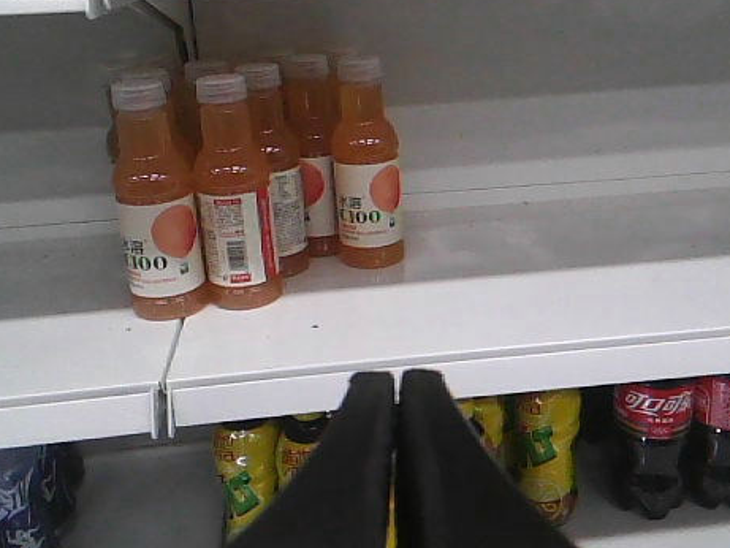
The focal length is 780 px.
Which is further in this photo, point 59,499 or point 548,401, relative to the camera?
point 59,499

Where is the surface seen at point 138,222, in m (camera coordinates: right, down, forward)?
(-0.184, -0.042, 0.647)

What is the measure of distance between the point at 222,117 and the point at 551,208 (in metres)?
0.419

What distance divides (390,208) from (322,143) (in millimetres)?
92

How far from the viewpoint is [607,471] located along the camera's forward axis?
0.910 meters

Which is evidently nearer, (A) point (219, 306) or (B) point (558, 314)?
(B) point (558, 314)

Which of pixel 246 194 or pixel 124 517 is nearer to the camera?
pixel 246 194

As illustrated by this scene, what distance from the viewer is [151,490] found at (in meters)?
0.953

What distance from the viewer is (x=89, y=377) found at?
602 mm

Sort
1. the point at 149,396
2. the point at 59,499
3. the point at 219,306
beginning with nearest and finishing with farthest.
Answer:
the point at 149,396
the point at 219,306
the point at 59,499

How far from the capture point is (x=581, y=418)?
2.937 ft

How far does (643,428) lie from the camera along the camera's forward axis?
0.804 m

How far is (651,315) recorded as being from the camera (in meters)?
0.639

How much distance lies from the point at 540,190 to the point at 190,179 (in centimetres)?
44.0

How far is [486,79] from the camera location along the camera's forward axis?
0.866m

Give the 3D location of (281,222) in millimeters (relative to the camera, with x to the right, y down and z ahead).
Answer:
(-78, -47, 725)

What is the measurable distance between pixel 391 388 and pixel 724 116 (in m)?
0.917

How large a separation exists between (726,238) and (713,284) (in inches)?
4.59

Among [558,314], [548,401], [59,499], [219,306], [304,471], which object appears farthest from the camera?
[59,499]

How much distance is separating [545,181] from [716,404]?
1.004ft

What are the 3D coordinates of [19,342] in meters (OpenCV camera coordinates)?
(-0.282, 0.056, 0.662)

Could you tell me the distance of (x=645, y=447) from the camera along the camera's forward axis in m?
0.814

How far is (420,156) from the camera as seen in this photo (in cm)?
89.7
